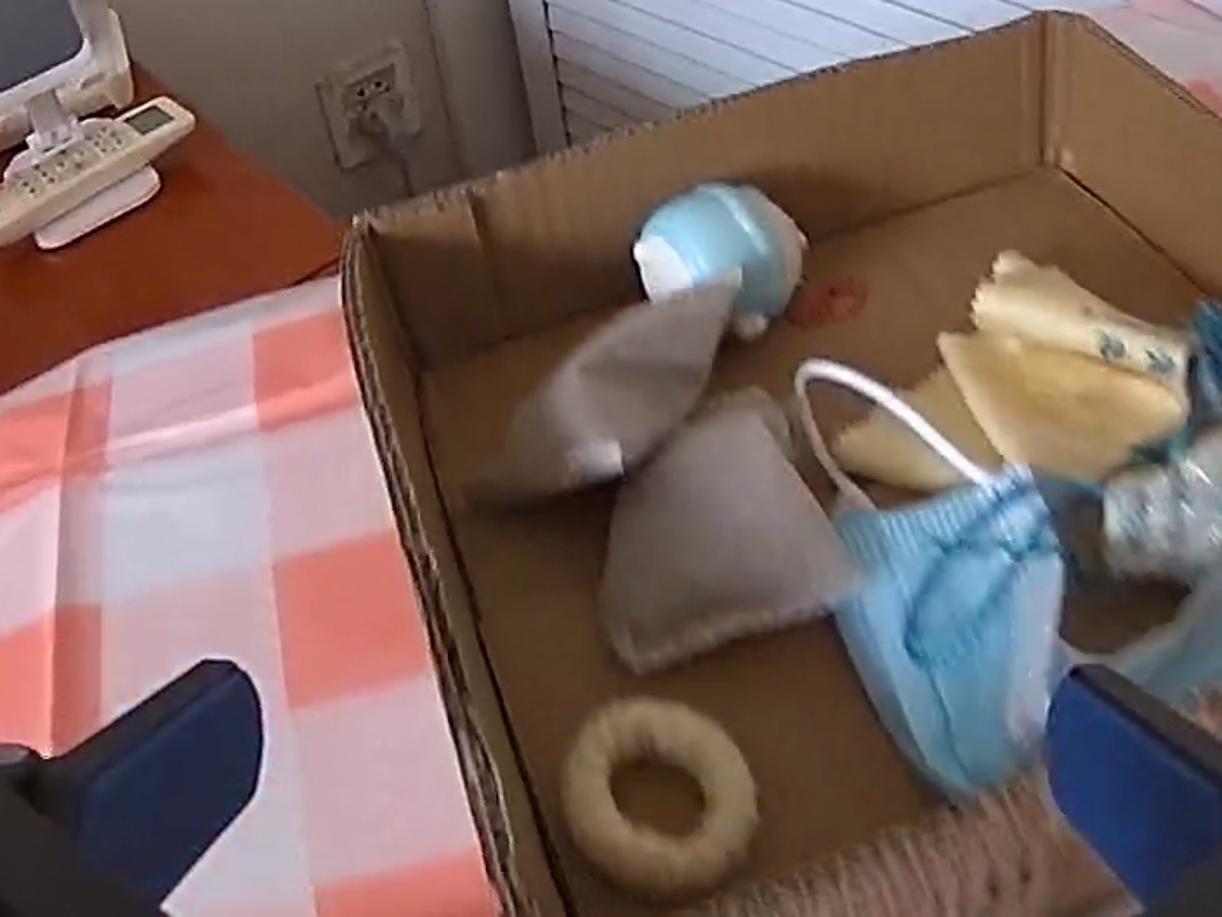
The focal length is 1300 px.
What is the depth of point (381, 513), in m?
0.383
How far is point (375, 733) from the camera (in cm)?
32.4
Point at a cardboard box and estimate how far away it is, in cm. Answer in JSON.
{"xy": [1040, 141], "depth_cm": 44.7}
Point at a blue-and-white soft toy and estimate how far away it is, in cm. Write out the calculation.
Location: (703, 235)
Edges: (649, 219), (795, 282)
Span in pixels = √((795 - 649)² + (282 - 219)²) = 159 px
Actual span ≈ 4.7 cm
Depth = focal length · actual span / span in pixels = 1300 · 4.7 / 159 = 38.4 cm
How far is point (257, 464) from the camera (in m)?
0.402
